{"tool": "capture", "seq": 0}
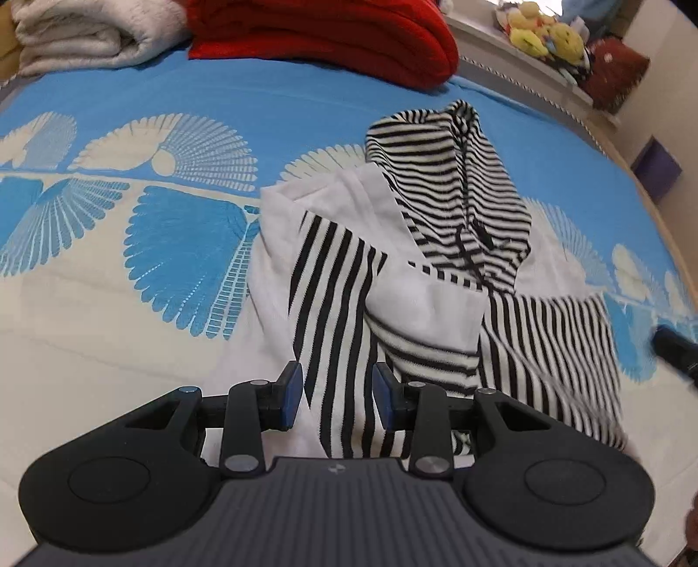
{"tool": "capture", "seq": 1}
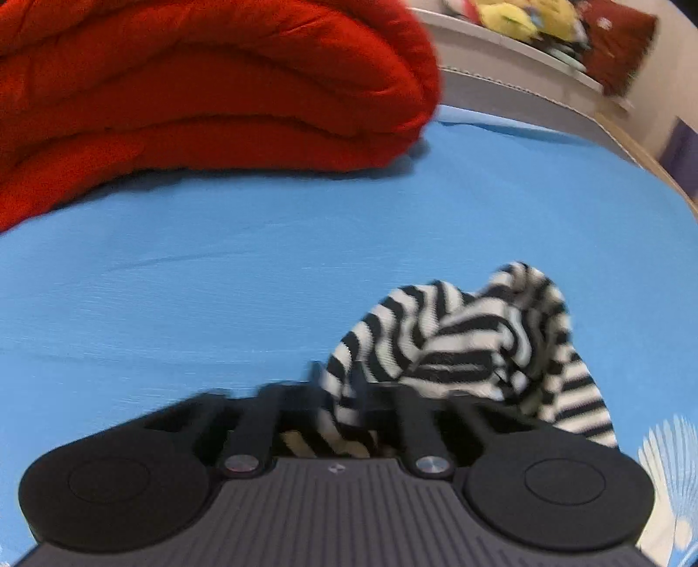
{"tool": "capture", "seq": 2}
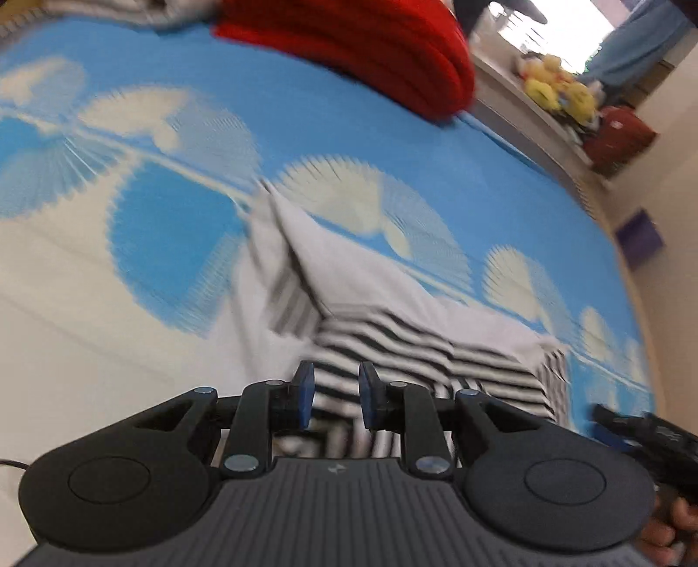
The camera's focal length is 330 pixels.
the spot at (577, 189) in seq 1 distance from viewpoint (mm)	351
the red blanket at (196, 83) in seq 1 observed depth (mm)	175
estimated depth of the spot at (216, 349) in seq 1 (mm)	179
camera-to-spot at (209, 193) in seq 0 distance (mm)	326
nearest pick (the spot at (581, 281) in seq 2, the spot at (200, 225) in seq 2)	spot at (200, 225) in seq 2
